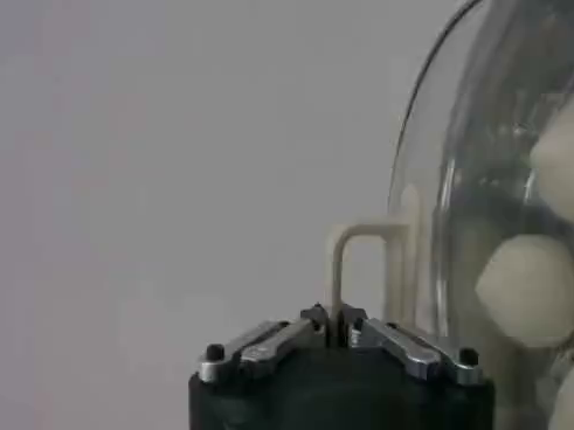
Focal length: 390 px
please estimate depth for the spot at pixel (154, 226)
(in centimeters)
=> 56.0 cm.
Give an estimate of the distance between the spot at pixel (9, 375) and the spot at pixel (225, 244). (in centimeters)
=> 35.9 cm.
Q: distance between the spot at pixel (164, 212) and the spot at pixel (296, 33)? (in centimeters)
=> 31.4 cm.
Give the 3D distance separating the spot at pixel (154, 226) and the spot at pixel (184, 208). (in centimeters)
=> 4.9 cm.
